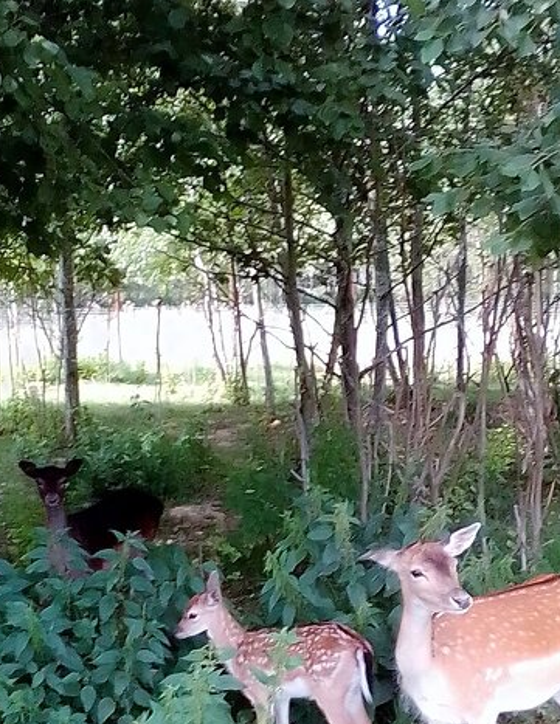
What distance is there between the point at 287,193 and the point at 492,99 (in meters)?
1.10

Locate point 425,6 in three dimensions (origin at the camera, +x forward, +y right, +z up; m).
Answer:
(3.18, 0.44, 1.07)

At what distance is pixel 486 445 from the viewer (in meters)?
5.61

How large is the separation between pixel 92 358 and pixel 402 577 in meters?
13.5

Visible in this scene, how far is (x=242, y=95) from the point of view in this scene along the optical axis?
173 inches

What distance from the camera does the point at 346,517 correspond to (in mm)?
3951

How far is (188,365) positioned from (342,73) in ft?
39.5

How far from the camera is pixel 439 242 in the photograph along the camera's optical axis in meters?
5.21

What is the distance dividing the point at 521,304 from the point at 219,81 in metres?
1.67

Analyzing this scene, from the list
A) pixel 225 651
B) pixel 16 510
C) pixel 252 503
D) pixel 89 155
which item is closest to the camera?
pixel 225 651

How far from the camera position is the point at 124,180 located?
418cm

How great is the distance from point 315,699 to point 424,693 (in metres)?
0.45

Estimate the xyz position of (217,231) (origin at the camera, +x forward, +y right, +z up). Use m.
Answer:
(5.76, -0.33, 0.71)

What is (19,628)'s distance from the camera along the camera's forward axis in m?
3.64

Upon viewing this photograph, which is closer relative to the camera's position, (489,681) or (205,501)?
(489,681)

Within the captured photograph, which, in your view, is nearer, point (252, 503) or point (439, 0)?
point (439, 0)

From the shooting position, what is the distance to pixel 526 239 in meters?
3.23

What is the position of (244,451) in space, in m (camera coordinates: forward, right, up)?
(8.21, -0.28, -0.70)

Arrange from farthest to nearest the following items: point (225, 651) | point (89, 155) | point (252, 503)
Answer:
point (252, 503), point (89, 155), point (225, 651)

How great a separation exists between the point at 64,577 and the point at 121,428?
19.3 feet

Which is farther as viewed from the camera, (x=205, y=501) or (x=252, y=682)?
(x=205, y=501)

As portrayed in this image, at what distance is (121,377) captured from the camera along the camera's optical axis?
1522cm

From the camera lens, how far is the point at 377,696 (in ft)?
12.4
